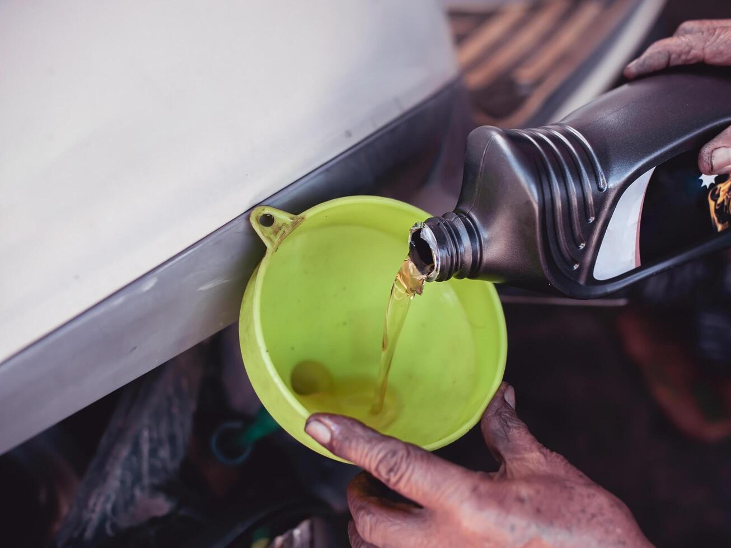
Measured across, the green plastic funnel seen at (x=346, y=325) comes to 13.6 centimetres.
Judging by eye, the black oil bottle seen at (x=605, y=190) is 42.3 centimetres from the camera.
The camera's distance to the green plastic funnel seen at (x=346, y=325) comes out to 50.1 centimetres.
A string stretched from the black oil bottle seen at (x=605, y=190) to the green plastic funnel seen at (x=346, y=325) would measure 16.3 centimetres.
